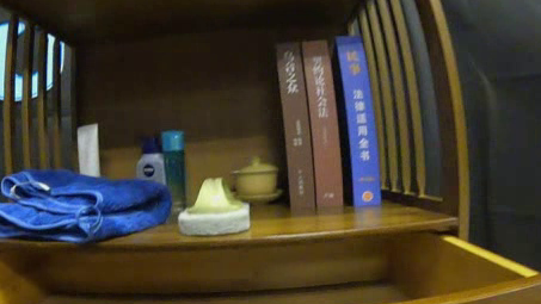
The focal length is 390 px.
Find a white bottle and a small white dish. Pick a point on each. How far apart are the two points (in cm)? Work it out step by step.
White bottle: at (152, 162), depth ≈ 65.8 cm
Small white dish: at (215, 211), depth ≈ 39.1 cm
Offset across the image ≈ 13.6 cm
Depth offset = 65.8 - 39.1 = 26.7 cm
Total distance = √(offset across the image² + depth offset²) = √(13.6² + 26.7²) = 30.0 cm
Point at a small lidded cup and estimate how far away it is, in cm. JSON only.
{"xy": [258, 178], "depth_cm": 60.0}
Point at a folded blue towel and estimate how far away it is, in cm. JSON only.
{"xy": [74, 206], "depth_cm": 40.3}
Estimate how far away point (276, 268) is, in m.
0.482
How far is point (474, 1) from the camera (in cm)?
77.8
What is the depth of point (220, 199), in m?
0.399
